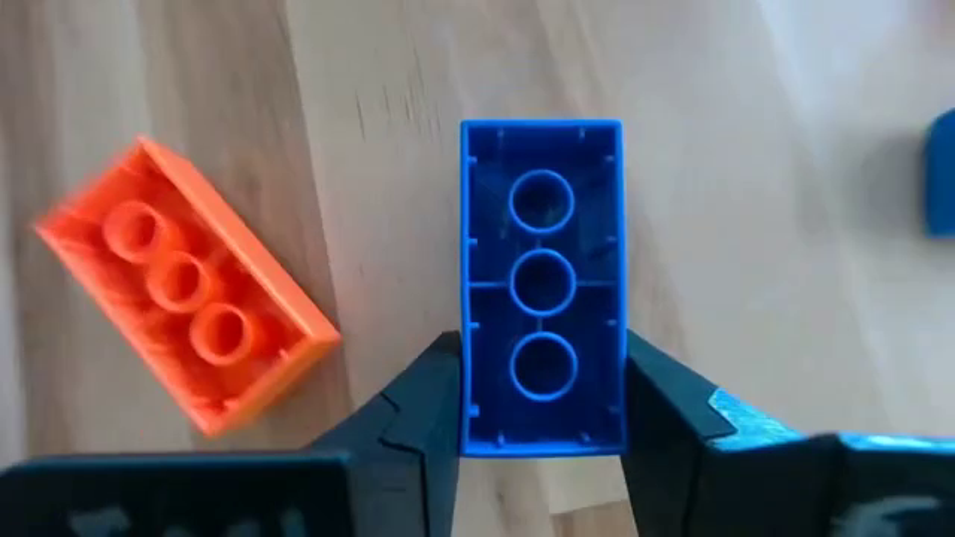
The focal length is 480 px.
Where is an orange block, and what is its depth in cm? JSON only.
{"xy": [188, 284], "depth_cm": 11.3}
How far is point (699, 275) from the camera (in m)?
0.130
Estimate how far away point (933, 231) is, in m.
0.128
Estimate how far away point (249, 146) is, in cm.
13.7
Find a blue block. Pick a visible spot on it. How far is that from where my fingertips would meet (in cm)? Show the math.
Where the fingertips would meet: at (534, 351), depth ≈ 10.9 cm
Blue block: at (540, 328), depth ≈ 9.3 cm
Forward = object depth - fingertip depth = 9.3 - 10.9 = -1.6 cm
Right of the fingertips ≈ 0.0 cm
Down from the fingertips ≈ -0.7 cm
Total distance = √(forward² + right² + down²) = √((-1.6)² + 0.0² + (-0.7)²) = 1.7 cm
